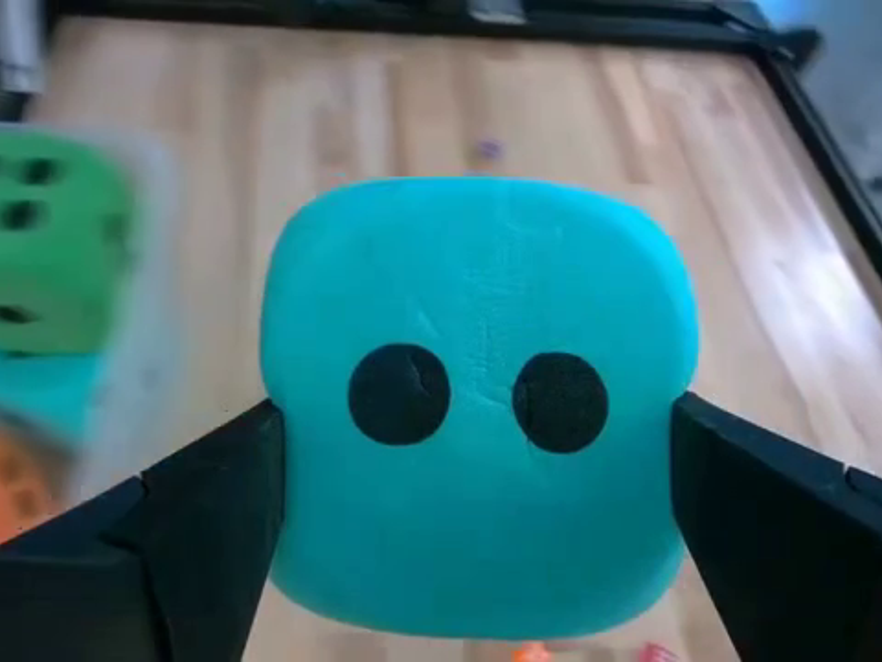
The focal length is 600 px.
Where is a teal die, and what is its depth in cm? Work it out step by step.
Pixel: (480, 337)
Endpoints: (274, 400), (667, 415)
Size in the image = √((667 − 274)² + (415 − 400)²) = 393 px
Real size ≈ 6.6 cm
Depth = focal length × real size ÷ size in the image = 600 × 6.6 ÷ 393 = 10.1 cm
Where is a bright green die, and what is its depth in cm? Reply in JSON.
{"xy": [15, 208], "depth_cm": 25.3}
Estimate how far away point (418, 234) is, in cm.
10.2
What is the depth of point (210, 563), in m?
0.07
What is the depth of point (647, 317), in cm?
10.2
